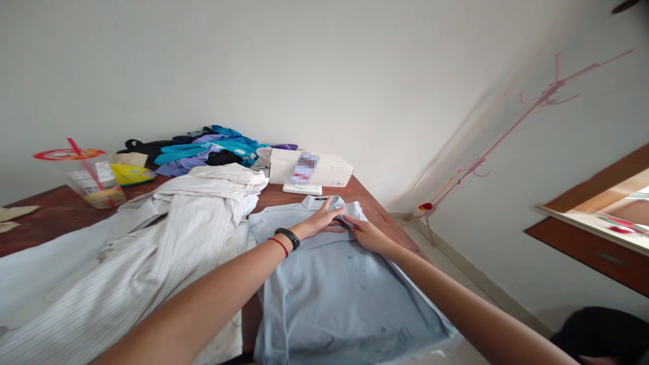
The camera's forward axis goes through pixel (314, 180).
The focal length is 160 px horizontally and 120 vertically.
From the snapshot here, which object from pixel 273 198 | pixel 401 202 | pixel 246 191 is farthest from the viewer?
pixel 401 202

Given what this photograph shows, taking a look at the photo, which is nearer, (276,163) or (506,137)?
(276,163)

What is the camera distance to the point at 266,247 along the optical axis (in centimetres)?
29.4

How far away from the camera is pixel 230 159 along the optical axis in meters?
0.697

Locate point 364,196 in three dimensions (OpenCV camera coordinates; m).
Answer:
(0.214, 0.089, 0.671)

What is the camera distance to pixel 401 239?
0.458 m

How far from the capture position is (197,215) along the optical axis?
333mm

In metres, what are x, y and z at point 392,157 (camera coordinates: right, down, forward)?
(0.636, -0.242, 1.275)

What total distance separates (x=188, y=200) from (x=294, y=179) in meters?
0.306

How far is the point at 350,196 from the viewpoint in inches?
25.81

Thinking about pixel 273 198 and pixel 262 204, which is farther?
pixel 273 198

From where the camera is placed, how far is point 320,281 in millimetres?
301

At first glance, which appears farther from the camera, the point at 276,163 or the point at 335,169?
the point at 335,169

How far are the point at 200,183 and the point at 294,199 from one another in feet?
0.939

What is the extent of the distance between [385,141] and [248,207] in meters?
1.122

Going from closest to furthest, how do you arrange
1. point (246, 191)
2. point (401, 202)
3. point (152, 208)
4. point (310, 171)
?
point (152, 208) → point (246, 191) → point (310, 171) → point (401, 202)

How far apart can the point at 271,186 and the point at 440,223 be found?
1.500 meters

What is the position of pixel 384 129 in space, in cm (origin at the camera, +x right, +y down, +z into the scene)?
(49.9, -47.3, 111.3)

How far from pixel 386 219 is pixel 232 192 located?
0.495 m

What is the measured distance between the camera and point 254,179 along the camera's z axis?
0.475 meters

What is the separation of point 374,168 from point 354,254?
3.638ft

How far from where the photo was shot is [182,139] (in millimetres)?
723

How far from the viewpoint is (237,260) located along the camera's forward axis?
0.261 meters
